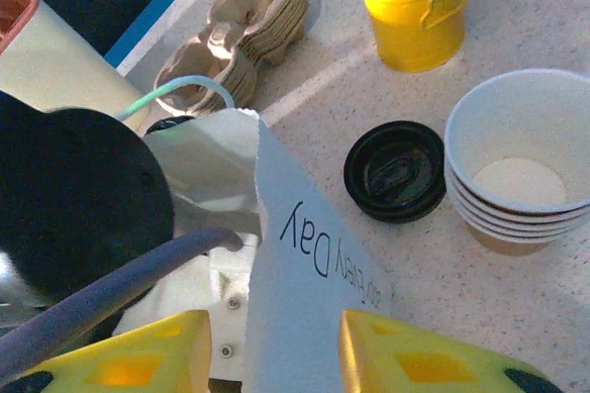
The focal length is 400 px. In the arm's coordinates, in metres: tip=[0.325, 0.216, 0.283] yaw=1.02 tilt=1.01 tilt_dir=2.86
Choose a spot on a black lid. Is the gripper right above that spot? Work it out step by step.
Black lid: pixel (394, 171)
Where the gripper would land: (408, 375)
Offset right in the picture ≈ 0.018 m, after correcting for the viewing angle (in raw pixels, the point is left of the landing spot)
Offset up in the picture ≈ 0.166 m
Picture right, in the arm's axes = (cos(yaw), sin(yaw)) = (cos(1.02), sin(1.02)) = (0.523, 0.852)
Picture up, in the arm's axes = (-sin(yaw), cos(yaw)) = (-0.852, 0.523)
Move = offset right × picture right + offset up × picture up = 0.018 × (0.523, 0.852) + 0.166 × (-0.852, 0.523) = (-0.132, 0.102) m
Goal = tip + move = (0.325, 0.216) + (-0.132, 0.102) = (0.193, 0.318) m
Length of the move = √((-0.132)² + 0.102²) = 0.167 m
Lined up (within 0.02 m)? 0.167 ≥ 0.02, so no
